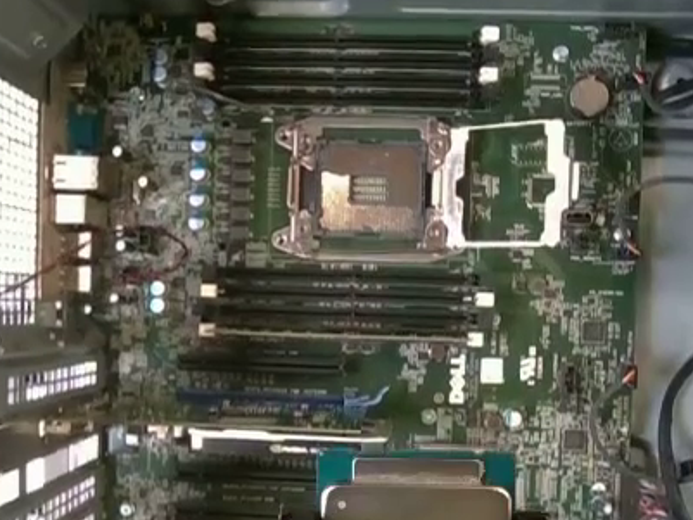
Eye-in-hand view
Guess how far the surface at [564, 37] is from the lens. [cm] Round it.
37 cm.
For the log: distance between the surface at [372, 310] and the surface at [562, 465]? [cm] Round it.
13 cm.
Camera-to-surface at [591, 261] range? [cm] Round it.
36 cm.
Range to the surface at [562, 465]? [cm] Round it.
36 cm.
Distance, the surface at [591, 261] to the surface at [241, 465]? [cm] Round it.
22 cm.
